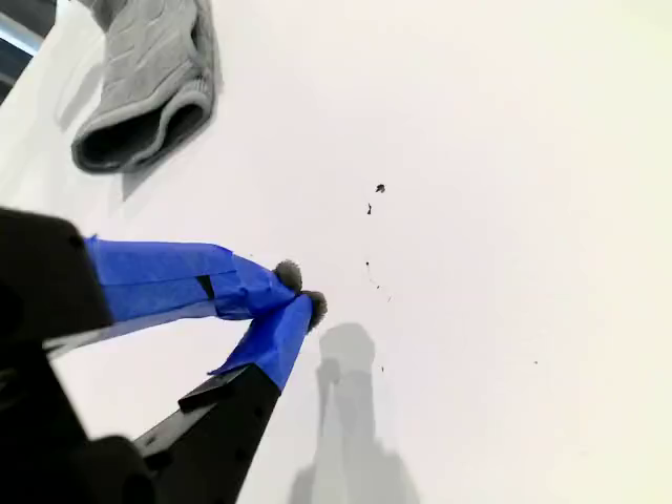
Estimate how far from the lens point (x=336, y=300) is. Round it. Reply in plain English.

The camera is 7 in from point (x=336, y=300).

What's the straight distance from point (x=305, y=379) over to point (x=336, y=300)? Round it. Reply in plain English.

It comes to 1 in.

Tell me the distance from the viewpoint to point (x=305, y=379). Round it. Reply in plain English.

Point (x=305, y=379) sits about 7 in away.

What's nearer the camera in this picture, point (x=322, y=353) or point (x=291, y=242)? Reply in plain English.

Should be point (x=322, y=353).

